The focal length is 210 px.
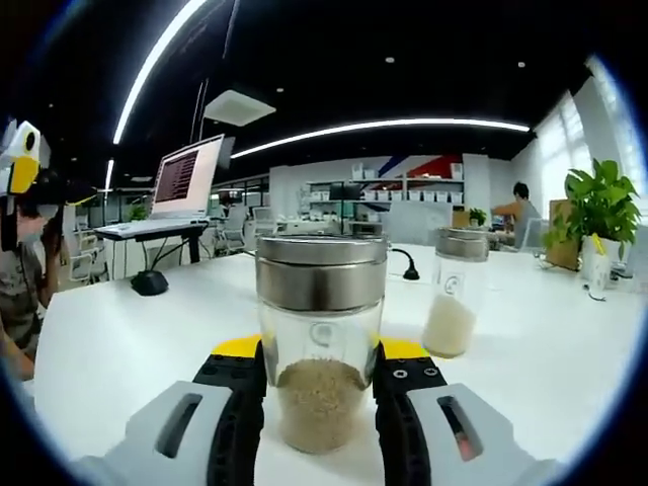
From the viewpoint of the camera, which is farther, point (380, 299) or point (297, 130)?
point (297, 130)

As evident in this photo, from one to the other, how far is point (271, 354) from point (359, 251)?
0.182 feet

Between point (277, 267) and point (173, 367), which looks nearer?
point (277, 267)

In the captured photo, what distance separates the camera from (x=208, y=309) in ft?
0.872

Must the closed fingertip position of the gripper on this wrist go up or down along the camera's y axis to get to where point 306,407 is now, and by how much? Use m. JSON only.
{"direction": "down", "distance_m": 0.017}

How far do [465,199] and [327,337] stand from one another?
5102 millimetres

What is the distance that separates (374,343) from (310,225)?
366.1 centimetres

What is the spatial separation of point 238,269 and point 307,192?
514.2 centimetres

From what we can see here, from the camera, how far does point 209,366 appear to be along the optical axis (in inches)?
2.59

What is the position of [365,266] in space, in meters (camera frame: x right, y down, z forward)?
(0.014, 0.008, 0.068)

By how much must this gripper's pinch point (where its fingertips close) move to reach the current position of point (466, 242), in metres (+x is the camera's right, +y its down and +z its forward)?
(0.109, -0.055, 0.021)

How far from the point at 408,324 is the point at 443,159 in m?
5.260

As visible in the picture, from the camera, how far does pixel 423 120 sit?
9.356ft

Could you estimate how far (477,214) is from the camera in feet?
7.891

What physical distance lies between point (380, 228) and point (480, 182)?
2.741m

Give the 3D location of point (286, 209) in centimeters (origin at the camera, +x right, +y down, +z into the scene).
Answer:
(-99.0, -91.3, 580.8)

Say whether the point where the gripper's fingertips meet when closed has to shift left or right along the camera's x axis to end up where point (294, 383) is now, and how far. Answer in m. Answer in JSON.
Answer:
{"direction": "left", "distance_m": 0.023}

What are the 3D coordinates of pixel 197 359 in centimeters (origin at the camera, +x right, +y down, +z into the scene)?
(-11.7, 11.2, 15.4)

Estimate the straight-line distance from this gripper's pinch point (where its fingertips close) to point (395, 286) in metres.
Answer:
0.288

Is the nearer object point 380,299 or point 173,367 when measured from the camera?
point 380,299

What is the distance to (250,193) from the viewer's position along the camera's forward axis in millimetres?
5614

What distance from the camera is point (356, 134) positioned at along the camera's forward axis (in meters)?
4.542

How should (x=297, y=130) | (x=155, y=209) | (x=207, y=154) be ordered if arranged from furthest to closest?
1. (x=297, y=130)
2. (x=155, y=209)
3. (x=207, y=154)

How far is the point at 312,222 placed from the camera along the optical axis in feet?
12.297

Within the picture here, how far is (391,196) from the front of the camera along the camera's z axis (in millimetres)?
4881

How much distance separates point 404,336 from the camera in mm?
210

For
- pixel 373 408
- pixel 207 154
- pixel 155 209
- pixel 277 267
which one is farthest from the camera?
pixel 155 209
